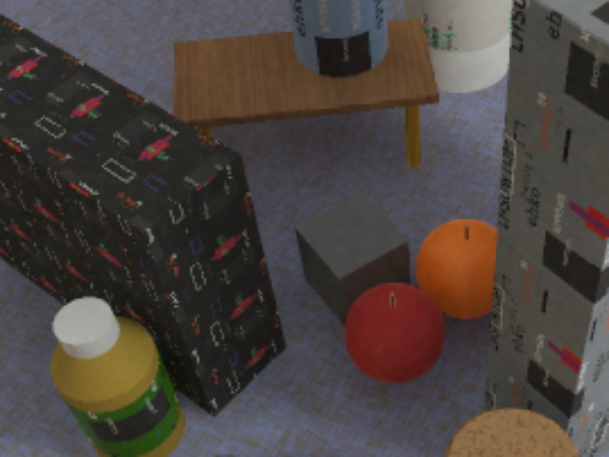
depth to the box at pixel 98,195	0.470 m.
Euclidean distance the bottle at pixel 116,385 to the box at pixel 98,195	0.104 m.
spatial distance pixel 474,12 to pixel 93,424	0.399 m.
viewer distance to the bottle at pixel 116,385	0.504 m.
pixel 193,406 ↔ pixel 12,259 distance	0.173 m.
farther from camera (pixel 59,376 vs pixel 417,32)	Pixel 417,32.
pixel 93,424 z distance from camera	0.524 m.
